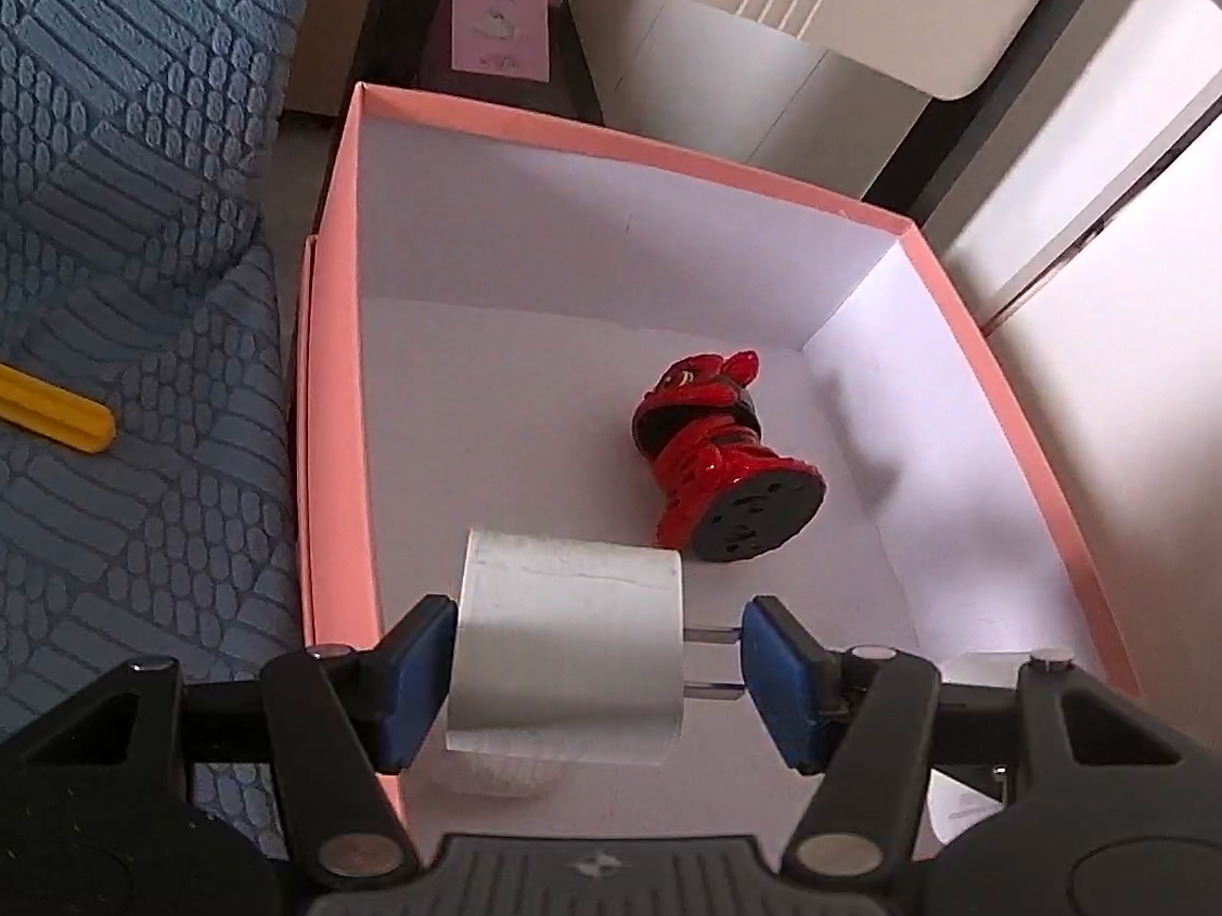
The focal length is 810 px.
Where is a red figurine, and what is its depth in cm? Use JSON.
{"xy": [740, 500], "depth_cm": 34.0}
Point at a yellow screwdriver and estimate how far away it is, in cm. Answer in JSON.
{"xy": [4, 392], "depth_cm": 25.9}
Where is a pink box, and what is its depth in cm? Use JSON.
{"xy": [504, 274], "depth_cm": 38.7}
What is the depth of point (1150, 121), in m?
0.372
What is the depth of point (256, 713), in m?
0.088
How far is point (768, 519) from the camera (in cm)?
35.4
